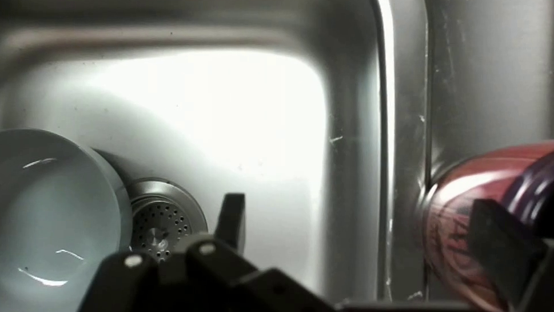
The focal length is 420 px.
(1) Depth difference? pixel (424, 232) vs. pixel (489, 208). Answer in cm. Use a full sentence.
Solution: From the camera, pixel (424, 232) is more distant than pixel (489, 208) by 10 cm.
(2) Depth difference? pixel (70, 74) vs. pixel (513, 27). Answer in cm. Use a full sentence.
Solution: From the camera, pixel (70, 74) is more distant than pixel (513, 27) by 16 cm.
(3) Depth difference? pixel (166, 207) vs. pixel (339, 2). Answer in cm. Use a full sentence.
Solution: From the camera, pixel (166, 207) is more distant than pixel (339, 2) by 9 cm.
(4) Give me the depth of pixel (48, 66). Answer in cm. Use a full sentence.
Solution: Measured from the camera, pixel (48, 66) is 44 cm away.
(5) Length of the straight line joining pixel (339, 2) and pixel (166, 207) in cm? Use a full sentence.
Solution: As the crow flies, pixel (339, 2) to pixel (166, 207) is 26 cm.
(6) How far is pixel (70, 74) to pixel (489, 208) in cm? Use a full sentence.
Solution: Measured in 3D, the distance from pixel (70, 74) to pixel (489, 208) is 42 cm.
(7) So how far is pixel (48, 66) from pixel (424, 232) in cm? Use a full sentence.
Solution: The distance separating pixel (48, 66) and pixel (424, 232) is roughly 40 cm.
